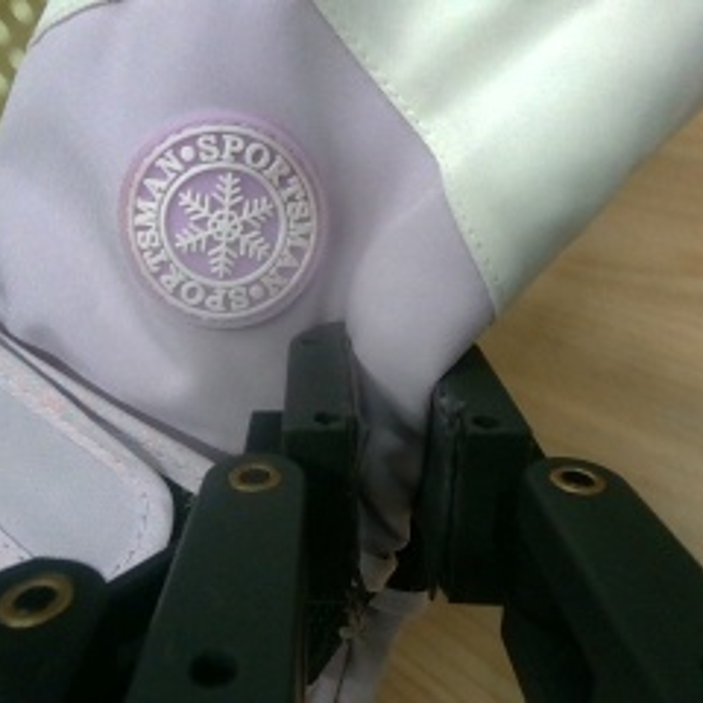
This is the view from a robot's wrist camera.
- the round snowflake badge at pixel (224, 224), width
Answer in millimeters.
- about 26 millimeters
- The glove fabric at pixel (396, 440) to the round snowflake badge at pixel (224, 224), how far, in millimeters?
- about 40 millimeters
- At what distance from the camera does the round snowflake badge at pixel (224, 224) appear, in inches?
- about 3.5 inches
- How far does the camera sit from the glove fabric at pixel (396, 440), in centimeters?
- about 9.4 centimeters
